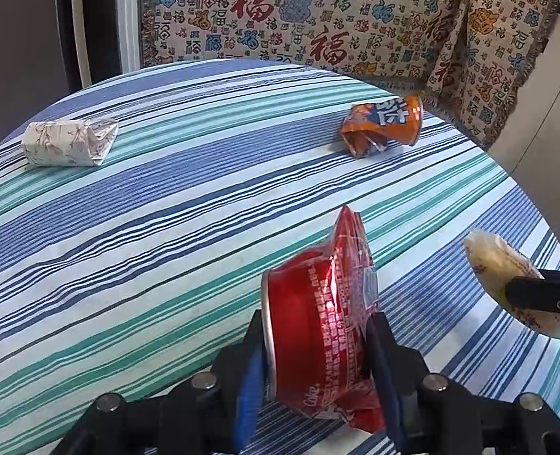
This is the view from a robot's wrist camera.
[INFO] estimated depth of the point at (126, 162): 10.4 inches
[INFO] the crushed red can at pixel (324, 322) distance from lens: 3.9 inches
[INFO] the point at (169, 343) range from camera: 6.7 inches
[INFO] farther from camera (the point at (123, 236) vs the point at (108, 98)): the point at (108, 98)
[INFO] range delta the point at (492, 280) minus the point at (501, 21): -18.5 inches
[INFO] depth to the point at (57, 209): 8.7 inches
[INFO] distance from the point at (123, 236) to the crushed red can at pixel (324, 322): 6.7 inches
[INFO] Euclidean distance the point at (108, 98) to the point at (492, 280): 16.8 inches
